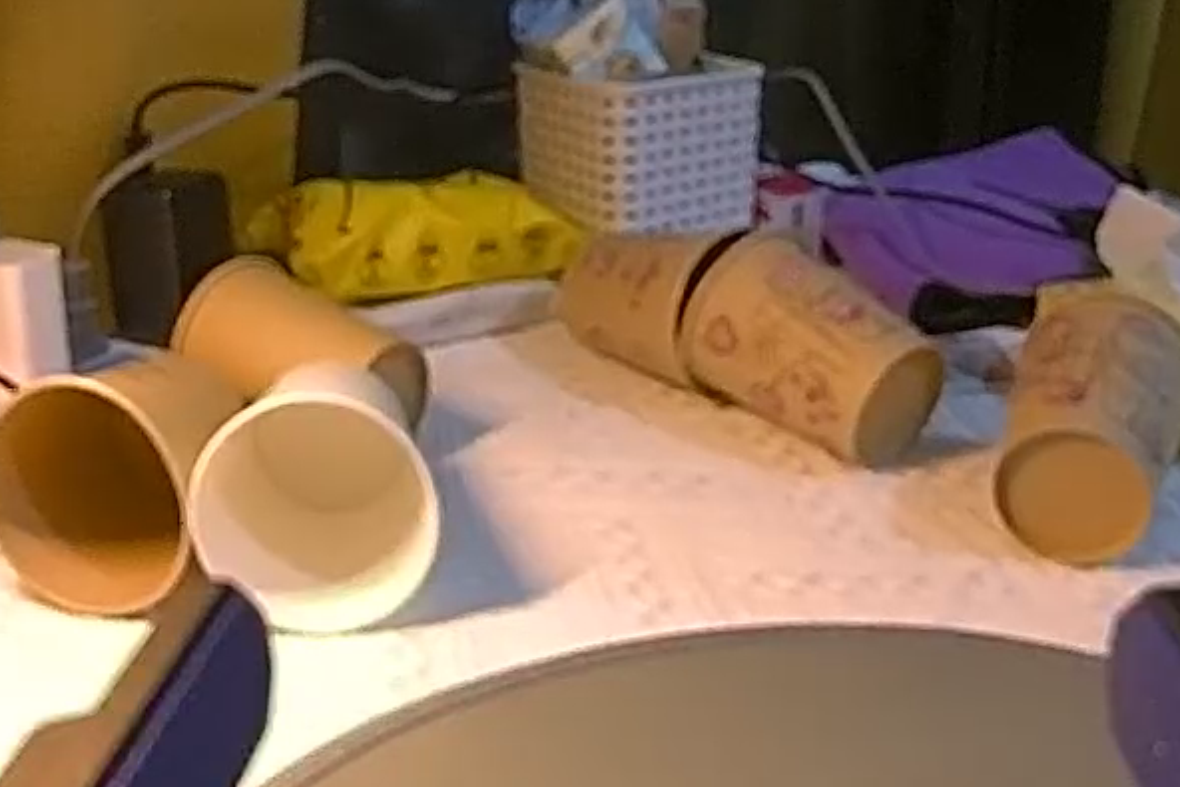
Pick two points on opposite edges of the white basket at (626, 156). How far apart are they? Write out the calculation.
Real size ≈ 12.1 cm
Edge pixels: (521, 150), (758, 140)
Size in pixels = √((758 - 521)² + (150 - 140)²) = 237 px
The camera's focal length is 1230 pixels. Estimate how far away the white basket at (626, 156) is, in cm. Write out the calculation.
Distance = focal length × real size / size in pixels = 1230 × 12.1 / 237 = 62.8 cm
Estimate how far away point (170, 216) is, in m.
0.447
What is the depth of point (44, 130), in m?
0.429
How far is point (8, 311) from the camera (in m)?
0.381
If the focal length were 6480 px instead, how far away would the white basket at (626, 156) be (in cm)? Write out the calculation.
Distance = focal length × real size / size in pixels = 6480 × 12.1 / 237 = 330.8 cm
